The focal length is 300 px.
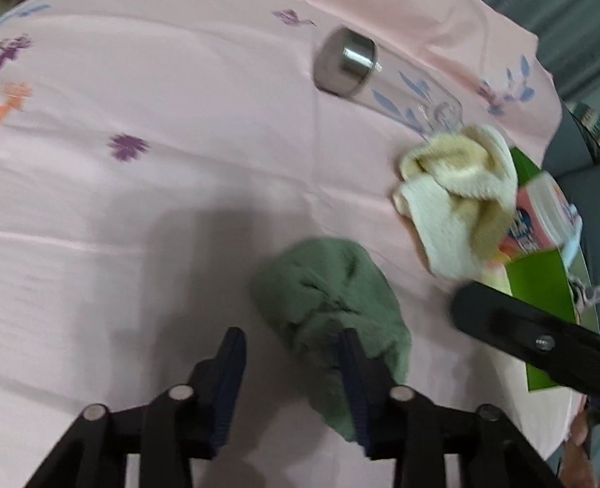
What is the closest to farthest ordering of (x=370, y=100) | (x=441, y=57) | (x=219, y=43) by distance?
1. (x=219, y=43)
2. (x=370, y=100)
3. (x=441, y=57)

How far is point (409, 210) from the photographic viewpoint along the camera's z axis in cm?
21.5

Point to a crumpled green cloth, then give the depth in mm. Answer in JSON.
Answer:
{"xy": [335, 294], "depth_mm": 143}

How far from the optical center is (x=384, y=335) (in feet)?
0.466

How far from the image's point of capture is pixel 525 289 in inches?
9.65

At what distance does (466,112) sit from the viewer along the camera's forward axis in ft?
1.369

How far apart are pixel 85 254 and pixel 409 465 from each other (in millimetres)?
152

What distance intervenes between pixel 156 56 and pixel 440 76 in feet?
1.567

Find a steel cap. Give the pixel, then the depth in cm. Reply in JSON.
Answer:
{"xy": [349, 62], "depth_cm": 21.5}

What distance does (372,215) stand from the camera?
8.26 inches

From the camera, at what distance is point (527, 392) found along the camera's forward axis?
22.1cm

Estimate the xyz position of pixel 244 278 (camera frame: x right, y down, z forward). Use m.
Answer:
(-0.029, 0.017, 0.150)

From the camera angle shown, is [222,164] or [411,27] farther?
[411,27]

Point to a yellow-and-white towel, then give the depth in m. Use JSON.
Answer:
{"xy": [462, 196], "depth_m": 0.225}

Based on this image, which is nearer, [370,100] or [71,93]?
[71,93]

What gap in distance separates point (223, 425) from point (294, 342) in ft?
0.242

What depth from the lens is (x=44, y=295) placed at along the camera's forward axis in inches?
3.94

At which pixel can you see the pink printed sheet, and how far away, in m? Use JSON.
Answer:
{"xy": [148, 196], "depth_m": 0.144}

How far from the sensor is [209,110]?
0.605 ft

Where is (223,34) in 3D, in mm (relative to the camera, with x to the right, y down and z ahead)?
(-71, -199, 227)

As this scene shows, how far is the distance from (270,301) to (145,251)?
0.067m
